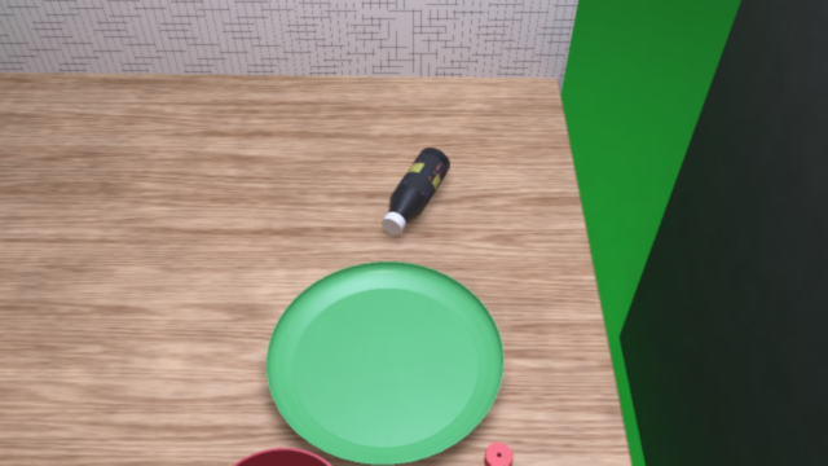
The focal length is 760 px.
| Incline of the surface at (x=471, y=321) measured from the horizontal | 18° |
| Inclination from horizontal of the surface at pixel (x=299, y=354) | 2° |
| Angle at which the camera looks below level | 48° |
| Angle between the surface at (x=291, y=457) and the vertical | 5° |
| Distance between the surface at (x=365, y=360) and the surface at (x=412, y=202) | 23.7 cm |
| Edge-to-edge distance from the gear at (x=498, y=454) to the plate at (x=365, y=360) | 2.3 cm |
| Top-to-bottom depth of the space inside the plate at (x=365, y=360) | 1.9 cm |
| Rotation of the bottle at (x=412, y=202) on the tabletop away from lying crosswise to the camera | 65° |
